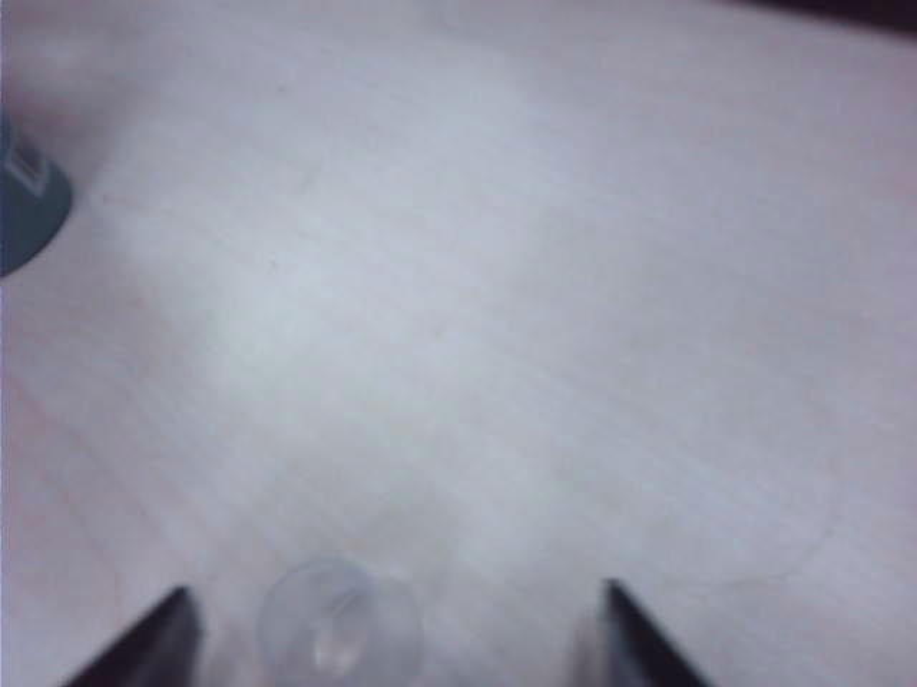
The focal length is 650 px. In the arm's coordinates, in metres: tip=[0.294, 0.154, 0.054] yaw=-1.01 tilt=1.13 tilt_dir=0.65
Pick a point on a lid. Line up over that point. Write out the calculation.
Lid: at (340, 636)
Going straight down, the gripper lands at: (448, 630)
Gap right in the image ≈ -0.022 m
Gap up in the image ≈ -0.001 m
Image right, in the arm's axes = (cos(yaw), sin(yaw)) = (cos(-1.01), sin(-1.01)) = (0.532, -0.847)
Image up, in the arm's axes = (-sin(yaw), cos(yaw)) = (0.847, 0.532)
Move = gap right · image right + gap up · image up = -0.022 · (0.532, -0.847) + (-0.001) · (0.847, 0.532) = (-0.013, 0.018) m
New position = tip + move = (0.294, 0.154) + (-0.013, 0.018) = (0.281, 0.172) m
Length of the move = √((-0.013)² + 0.018²) = 0.022 m
Lined up before moving (within 0.02 m)? 0.022 ≥ 0.02, so no
